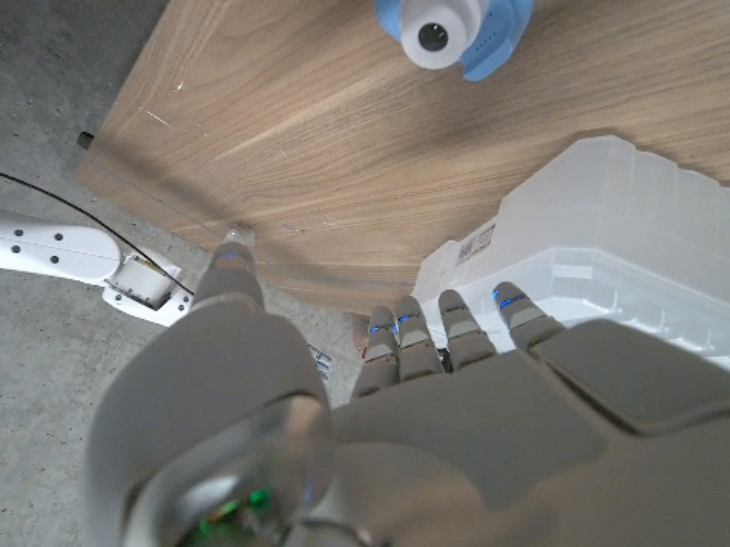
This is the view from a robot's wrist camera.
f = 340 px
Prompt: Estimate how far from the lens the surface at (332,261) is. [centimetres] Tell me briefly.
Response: The camera is separated from the surface at (332,261) by 63.0 cm.

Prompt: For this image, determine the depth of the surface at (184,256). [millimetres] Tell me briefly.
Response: In camera coordinates, the surface at (184,256) has a depth of 882 mm.

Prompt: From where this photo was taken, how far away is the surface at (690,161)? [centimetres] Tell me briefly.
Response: The distance between the lens and the surface at (690,161) is 22.7 cm.

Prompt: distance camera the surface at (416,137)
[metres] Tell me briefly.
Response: The z-distance from the camera to the surface at (416,137) is 0.275 m.

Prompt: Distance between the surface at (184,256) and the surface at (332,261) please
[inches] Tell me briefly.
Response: Taking depth into account, the surface at (184,256) and the surface at (332,261) are 19.4 in apart.

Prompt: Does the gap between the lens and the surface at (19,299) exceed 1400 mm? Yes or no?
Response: No

